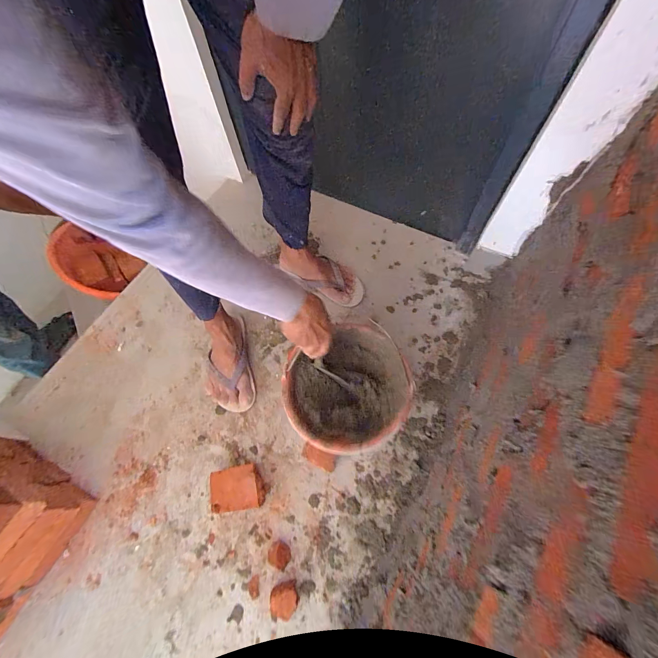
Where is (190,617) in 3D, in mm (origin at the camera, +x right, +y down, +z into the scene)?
(-249, 517, 567)

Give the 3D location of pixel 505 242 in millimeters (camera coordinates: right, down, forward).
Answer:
(410, -202, 738)

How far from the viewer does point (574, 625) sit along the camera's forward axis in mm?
176

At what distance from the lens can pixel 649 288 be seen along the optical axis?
267mm

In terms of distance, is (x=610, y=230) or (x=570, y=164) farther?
(x=570, y=164)

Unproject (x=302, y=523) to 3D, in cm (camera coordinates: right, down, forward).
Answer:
(-5.2, 38.5, 63.0)

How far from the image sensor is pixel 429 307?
32.82 inches

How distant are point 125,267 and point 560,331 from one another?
1227 millimetres

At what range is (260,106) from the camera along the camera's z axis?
1.599 feet

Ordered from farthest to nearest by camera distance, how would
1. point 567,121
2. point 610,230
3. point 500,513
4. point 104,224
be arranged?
point 567,121, point 610,230, point 500,513, point 104,224

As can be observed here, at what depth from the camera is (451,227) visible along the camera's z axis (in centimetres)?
87.1

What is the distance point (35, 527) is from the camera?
0.528m

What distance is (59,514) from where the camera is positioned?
56.8 centimetres

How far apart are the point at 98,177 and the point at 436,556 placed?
1.773 ft

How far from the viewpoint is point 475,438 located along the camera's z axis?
0.481 metres

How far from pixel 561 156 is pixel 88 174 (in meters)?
0.684

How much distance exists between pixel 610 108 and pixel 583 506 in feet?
1.851

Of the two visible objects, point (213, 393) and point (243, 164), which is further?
point (243, 164)

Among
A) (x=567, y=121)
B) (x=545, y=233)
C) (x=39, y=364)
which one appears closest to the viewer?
(x=567, y=121)

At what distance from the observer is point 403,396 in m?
0.641

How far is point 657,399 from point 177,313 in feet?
2.916

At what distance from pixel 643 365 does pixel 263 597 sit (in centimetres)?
66.9

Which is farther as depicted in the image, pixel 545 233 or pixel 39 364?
pixel 39 364
